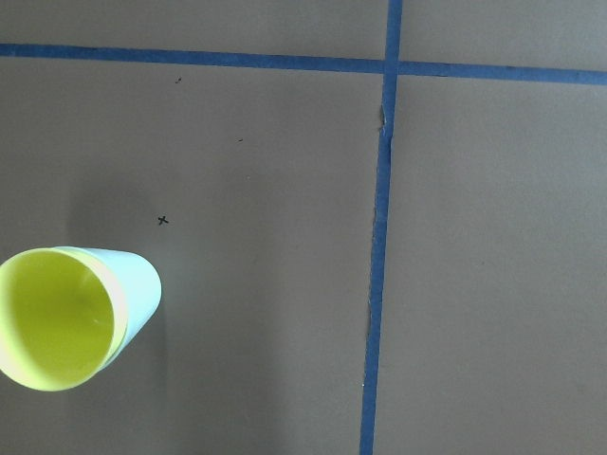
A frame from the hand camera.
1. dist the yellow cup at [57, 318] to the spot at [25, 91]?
17.6 cm
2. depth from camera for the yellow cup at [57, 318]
29.5 cm
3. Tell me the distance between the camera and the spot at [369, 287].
33.3 cm
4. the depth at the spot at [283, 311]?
33.5 cm
